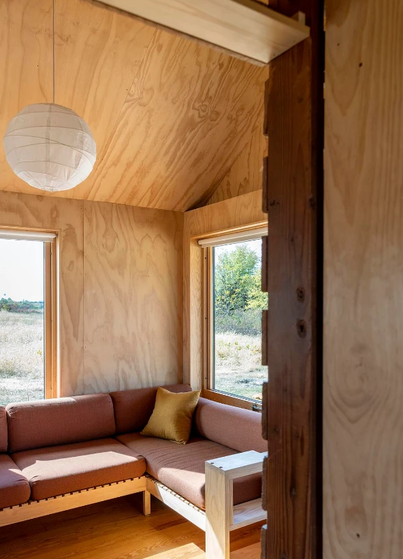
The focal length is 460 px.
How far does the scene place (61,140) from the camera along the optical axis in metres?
2.06

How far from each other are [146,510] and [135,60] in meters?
3.06

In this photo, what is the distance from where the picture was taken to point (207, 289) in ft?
14.1

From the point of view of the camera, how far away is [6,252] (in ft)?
12.1

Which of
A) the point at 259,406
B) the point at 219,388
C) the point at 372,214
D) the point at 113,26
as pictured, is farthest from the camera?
the point at 219,388

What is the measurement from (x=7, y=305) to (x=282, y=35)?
3.33m

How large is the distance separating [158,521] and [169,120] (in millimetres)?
2884

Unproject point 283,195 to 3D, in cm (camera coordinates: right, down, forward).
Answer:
(16, -17, 93)

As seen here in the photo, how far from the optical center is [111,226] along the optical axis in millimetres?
4009

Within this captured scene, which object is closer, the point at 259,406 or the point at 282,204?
the point at 282,204

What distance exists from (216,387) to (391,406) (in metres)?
3.59

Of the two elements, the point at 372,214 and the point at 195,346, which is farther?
the point at 195,346

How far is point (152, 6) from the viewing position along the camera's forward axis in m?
0.78

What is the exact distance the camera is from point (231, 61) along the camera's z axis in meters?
3.28

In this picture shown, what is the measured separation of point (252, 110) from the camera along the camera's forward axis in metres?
3.66

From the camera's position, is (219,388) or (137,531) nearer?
(137,531)

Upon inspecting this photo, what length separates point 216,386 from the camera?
422cm

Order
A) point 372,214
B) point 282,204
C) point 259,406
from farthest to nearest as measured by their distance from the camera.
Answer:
1. point 259,406
2. point 282,204
3. point 372,214

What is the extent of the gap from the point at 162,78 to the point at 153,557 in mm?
3062

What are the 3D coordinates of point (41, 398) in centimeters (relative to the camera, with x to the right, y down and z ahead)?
(-131, 98, 378)

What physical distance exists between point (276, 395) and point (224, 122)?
3.10 metres

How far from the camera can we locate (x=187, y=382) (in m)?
4.25

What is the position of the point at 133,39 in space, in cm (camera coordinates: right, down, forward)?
(-43, -150, 289)
